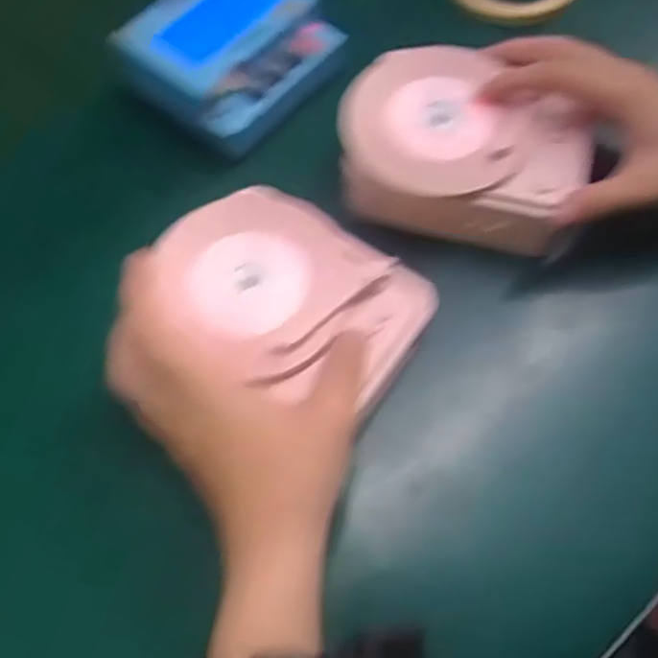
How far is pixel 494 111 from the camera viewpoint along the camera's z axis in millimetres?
361

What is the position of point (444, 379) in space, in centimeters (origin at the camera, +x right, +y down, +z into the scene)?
(7.1, 3.1, 41.2)

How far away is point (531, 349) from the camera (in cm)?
39.9

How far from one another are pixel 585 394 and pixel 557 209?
4.89 inches

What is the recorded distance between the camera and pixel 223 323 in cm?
31.6

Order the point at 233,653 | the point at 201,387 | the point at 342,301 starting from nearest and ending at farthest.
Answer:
1. the point at 233,653
2. the point at 201,387
3. the point at 342,301

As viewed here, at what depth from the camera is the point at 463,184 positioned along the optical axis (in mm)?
350

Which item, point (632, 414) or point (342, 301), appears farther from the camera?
point (632, 414)

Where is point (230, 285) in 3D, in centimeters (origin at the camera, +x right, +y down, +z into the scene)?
(-4.9, -2.2, 33.1)

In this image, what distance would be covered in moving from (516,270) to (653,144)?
3.72 inches

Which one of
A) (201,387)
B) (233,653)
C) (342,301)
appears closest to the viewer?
(233,653)

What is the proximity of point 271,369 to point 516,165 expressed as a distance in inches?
6.66

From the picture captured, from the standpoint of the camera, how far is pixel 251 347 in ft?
1.022

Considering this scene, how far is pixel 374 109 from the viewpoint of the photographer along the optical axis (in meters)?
0.362

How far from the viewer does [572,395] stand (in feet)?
1.333

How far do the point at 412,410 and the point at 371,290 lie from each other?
0.119 meters

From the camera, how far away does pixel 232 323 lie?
318 mm

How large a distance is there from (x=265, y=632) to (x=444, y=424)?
19.7cm

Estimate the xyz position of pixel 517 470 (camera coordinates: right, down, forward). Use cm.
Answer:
(11.8, 8.9, 41.9)

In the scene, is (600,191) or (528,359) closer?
(600,191)

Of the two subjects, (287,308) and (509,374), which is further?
(509,374)

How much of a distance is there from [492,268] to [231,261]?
15.3 cm

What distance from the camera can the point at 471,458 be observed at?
41.9 centimetres
